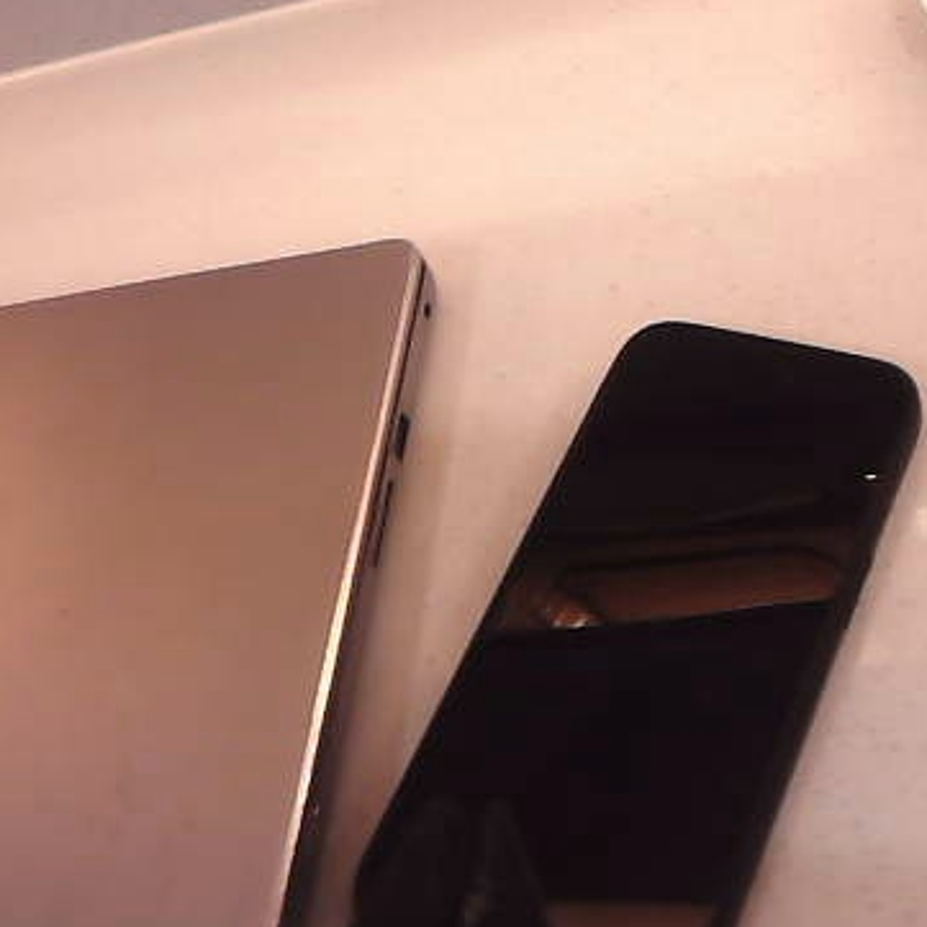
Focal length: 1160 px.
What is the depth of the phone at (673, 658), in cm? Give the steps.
Physical size ~ 7.9 cm
Edge pixels: (506, 575), (807, 725)
Size in pixels = sqrt((807 - 506)**2 + (725 - 575)**2) = 336 px
Distance = focal length * physical size / size in pixels = 1160 * 7.9 / 336 = 27.3 cm
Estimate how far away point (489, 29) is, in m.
0.43
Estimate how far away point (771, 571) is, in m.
0.26
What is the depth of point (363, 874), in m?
0.25
